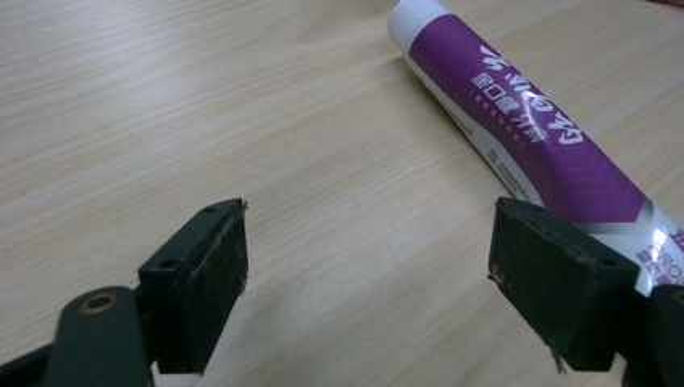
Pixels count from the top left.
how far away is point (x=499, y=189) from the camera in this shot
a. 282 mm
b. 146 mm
b. 146 mm
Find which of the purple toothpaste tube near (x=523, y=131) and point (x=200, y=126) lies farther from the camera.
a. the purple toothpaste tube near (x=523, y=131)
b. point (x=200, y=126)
b. point (x=200, y=126)
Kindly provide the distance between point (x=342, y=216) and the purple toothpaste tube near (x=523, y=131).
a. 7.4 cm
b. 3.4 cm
a. 7.4 cm
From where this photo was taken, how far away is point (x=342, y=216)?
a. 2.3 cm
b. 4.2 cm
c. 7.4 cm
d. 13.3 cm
d. 13.3 cm
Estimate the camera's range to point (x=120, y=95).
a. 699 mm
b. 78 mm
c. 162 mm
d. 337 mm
c. 162 mm
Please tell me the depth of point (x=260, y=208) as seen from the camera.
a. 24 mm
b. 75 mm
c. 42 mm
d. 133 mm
d. 133 mm
